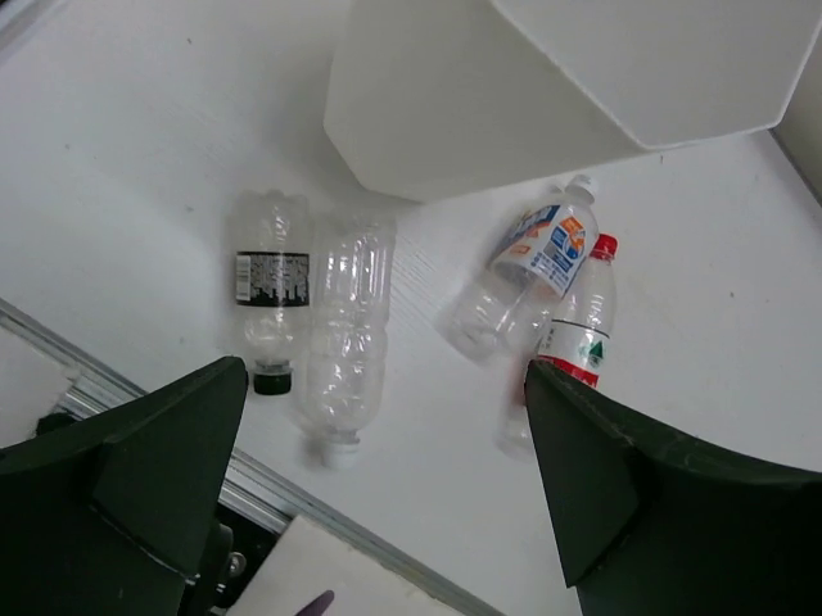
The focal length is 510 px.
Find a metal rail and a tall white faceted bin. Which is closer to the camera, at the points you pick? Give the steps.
Metal rail: pixel (257, 481), depth: about 42.4 cm
Tall white faceted bin: pixel (450, 103), depth: about 24.1 cm
Depths: 24.1 < 42.4
Closer: tall white faceted bin
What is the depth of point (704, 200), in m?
0.620
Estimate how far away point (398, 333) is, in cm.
46.9
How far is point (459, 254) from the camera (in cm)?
49.0
